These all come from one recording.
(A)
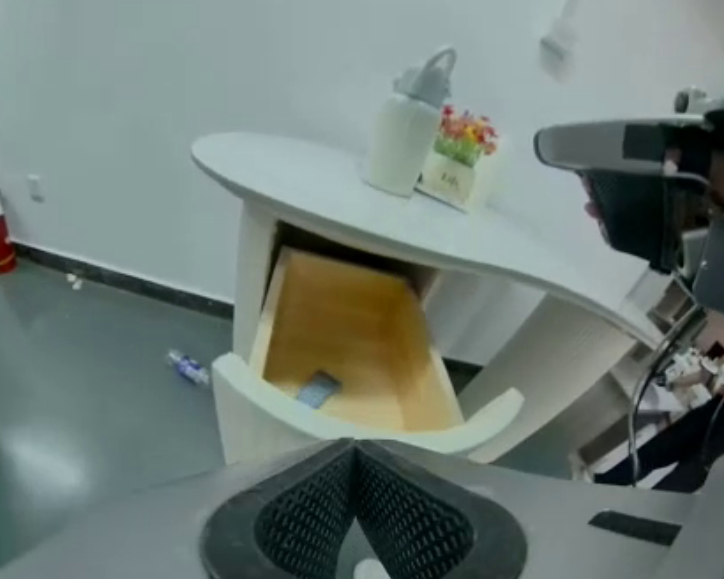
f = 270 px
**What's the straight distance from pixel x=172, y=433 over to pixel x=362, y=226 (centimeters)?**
85.8 centimetres

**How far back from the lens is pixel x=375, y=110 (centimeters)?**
66.5 centimetres

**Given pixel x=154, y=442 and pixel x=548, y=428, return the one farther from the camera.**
pixel x=548, y=428

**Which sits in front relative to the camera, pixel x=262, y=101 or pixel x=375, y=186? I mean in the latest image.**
pixel x=375, y=186

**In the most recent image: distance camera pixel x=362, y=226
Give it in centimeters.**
22.5 centimetres

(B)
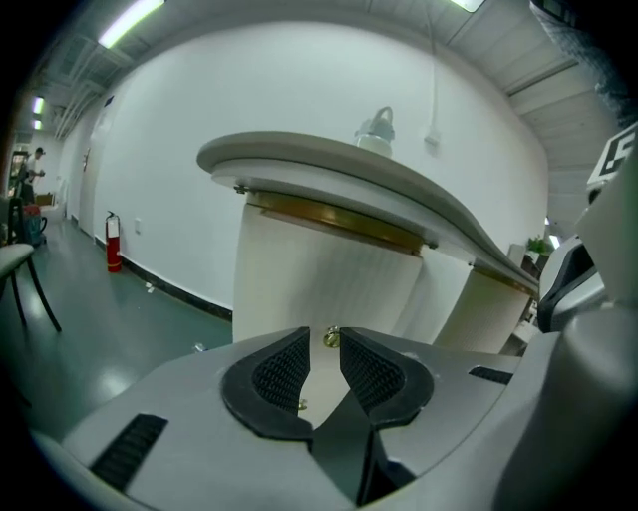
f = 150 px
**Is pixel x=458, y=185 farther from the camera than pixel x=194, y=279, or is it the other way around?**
pixel x=194, y=279

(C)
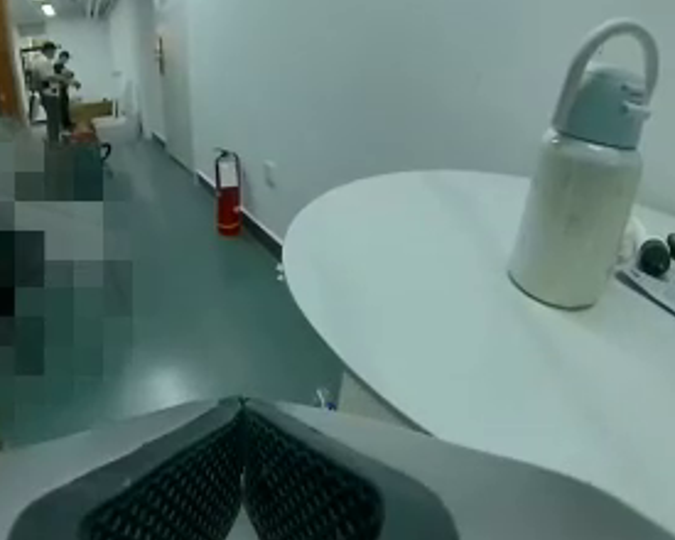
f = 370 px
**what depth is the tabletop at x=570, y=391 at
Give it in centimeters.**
22.6 centimetres

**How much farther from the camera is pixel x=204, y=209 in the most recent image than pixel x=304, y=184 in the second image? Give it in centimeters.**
214.4 centimetres

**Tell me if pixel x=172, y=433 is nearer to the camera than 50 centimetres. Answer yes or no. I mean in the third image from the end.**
no

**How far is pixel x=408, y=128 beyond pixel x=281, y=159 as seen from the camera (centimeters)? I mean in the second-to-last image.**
47.9 centimetres

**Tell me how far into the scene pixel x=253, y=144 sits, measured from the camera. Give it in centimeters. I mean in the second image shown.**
9.3 centimetres

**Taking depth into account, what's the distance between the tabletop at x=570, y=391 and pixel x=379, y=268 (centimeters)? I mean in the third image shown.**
17.5 centimetres

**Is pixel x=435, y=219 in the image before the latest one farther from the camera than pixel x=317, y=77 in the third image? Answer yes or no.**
no

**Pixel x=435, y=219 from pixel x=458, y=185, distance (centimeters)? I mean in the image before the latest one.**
91.5 centimetres

